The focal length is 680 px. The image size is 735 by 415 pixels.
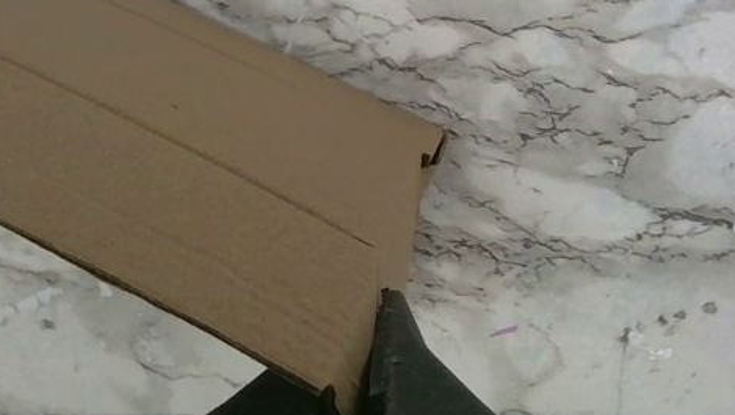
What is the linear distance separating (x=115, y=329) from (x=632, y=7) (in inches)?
10.42

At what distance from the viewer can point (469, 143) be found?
0.274 m

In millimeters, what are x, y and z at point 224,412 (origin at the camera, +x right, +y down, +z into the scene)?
(-17, 24, 81)

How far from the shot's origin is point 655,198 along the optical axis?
10.44 inches

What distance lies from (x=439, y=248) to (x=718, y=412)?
0.449 feet

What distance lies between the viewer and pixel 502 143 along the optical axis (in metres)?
0.272

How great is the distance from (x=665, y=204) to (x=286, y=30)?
16.7 cm

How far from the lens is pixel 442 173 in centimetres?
27.8

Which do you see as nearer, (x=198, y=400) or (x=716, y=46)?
(x=716, y=46)

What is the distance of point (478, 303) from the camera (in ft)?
0.943

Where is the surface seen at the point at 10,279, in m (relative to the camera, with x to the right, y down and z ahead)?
(-0.169, 0.034, 0.327)

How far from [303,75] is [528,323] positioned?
13.8 cm

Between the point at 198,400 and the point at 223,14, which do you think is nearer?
the point at 223,14

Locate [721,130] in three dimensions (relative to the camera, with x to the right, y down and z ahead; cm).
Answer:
(13.7, -3.0, 25.6)

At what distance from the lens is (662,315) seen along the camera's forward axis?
0.274 metres

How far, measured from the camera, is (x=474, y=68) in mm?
268

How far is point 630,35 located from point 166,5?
0.181 meters

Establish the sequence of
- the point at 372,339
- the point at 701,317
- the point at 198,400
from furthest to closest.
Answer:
the point at 198,400 → the point at 701,317 → the point at 372,339

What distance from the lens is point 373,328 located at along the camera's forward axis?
0.386 feet

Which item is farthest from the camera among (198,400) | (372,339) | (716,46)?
(198,400)

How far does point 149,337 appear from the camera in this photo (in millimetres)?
320

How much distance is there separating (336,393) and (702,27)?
8.93 inches
